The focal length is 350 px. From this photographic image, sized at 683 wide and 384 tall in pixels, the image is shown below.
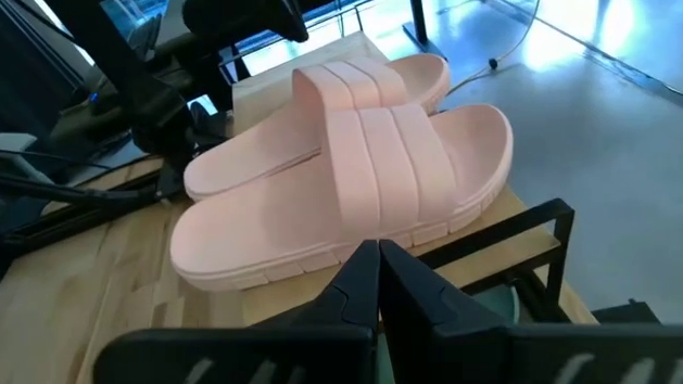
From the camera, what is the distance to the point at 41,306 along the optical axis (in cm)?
52.8

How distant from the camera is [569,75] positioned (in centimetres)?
182.3

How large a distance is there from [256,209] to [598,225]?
1.38m

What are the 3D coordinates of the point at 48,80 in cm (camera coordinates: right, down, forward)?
(-216.8, -82.2, 263.5)

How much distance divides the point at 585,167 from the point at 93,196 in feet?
5.37

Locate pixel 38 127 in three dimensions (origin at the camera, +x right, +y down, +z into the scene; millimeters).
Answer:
(-2168, -462, 2549)

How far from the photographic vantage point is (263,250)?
0.745 feet

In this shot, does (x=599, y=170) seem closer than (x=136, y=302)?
No

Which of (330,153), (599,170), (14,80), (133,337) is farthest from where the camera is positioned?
(14,80)

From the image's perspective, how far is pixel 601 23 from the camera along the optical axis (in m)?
2.06

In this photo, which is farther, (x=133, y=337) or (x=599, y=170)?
(x=599, y=170)

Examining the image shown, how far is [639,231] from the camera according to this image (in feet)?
3.82

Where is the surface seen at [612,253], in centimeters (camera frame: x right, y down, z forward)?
(90.6, 20.5, 114.6)

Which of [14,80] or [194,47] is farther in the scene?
[14,80]

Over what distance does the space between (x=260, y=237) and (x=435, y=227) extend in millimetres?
115

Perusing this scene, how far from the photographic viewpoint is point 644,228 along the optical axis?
1166mm

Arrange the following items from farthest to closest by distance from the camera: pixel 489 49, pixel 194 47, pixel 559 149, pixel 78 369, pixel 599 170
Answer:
pixel 489 49 > pixel 559 149 > pixel 599 170 > pixel 194 47 > pixel 78 369

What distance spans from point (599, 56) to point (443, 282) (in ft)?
7.76

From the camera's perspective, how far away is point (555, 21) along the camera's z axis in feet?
7.28

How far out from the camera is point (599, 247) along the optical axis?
1.17 meters

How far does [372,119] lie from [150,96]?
1.401 ft

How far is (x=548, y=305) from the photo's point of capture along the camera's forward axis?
0.954 feet

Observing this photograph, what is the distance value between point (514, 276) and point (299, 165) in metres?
0.17
